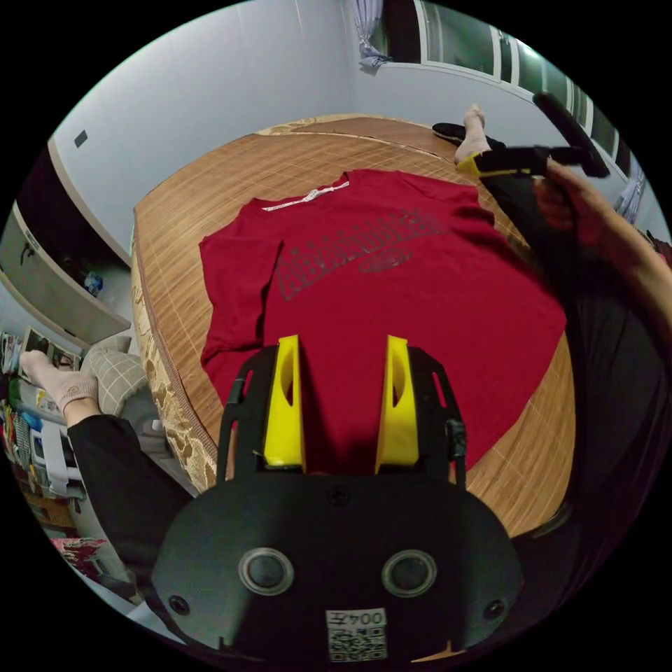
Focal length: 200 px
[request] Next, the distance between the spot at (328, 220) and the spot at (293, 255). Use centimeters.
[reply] Approx. 8.7cm
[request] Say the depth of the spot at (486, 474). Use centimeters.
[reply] Approx. 13.4cm
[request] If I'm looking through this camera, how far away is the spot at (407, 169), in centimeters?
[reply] Approx. 35.8cm
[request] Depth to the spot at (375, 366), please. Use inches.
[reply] Approx. 7.2in
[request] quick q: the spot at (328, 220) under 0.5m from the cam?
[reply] Yes
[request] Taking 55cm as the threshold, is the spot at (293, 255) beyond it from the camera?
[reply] No
